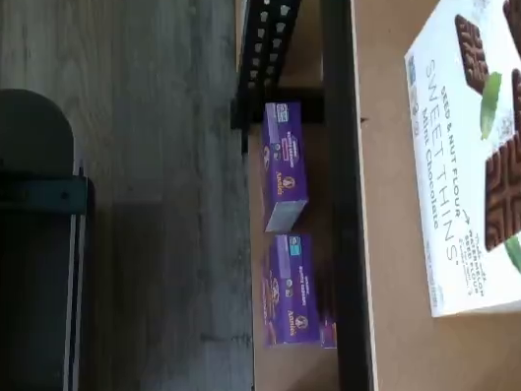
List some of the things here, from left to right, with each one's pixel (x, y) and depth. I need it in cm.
purple box: [285, 195], 76.0 cm
purple box: [291, 314], 72.9 cm

